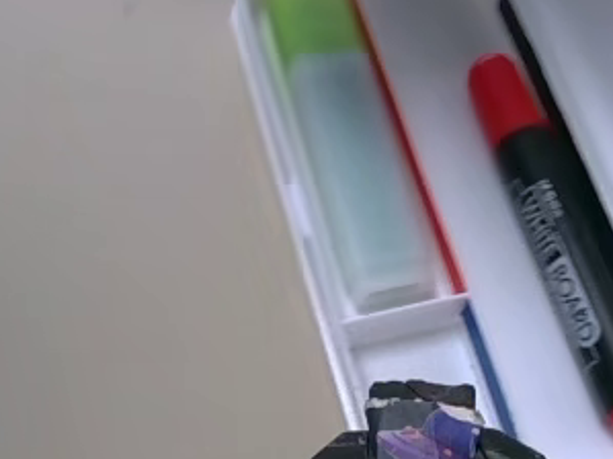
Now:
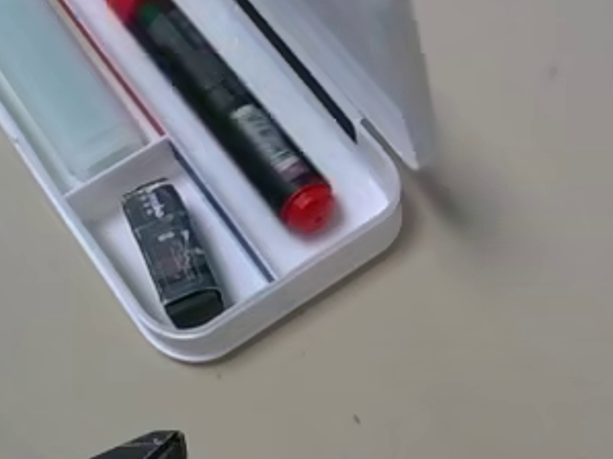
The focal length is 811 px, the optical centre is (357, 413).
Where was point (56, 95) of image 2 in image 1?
[359, 203]
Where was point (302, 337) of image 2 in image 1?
out of view
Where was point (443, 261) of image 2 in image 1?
out of view
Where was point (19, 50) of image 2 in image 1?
[333, 139]
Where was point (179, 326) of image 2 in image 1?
out of view
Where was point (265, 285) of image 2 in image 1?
out of view
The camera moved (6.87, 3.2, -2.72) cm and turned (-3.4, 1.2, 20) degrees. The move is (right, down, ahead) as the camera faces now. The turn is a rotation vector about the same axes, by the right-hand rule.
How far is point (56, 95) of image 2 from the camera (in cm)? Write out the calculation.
Same point in image 1: (359, 203)
Lens distortion: small
With the camera's turn undone = (359, 203) rotated by (3.4, -1.2, -20) degrees = (261, 167)
Shift in x = 261 - 56 = 205 px
Pixels from centre = 261 - 357 = -96 px
Depth = (focal length * move right - pixels from centre * move ahead) / shift = (811 * 6.87 - (-96) * (-2.72)) / 205 = (5571.57 - 261.12) / 205 = 5310.45 / 205 = 25.9 cm
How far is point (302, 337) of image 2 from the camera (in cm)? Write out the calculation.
Same point in image 1: out of view, so can't triangulate
Estimated depth ~ 23.2 cm
